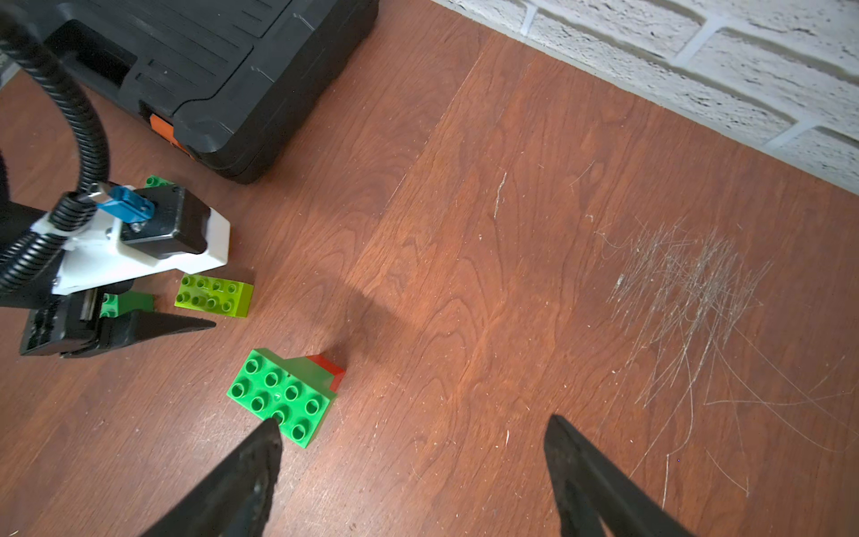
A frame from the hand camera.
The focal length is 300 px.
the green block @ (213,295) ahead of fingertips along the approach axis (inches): 7.1
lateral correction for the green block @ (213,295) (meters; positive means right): -0.195
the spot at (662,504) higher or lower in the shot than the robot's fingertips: lower
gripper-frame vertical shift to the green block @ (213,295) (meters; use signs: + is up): -0.067
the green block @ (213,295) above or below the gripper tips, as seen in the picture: above
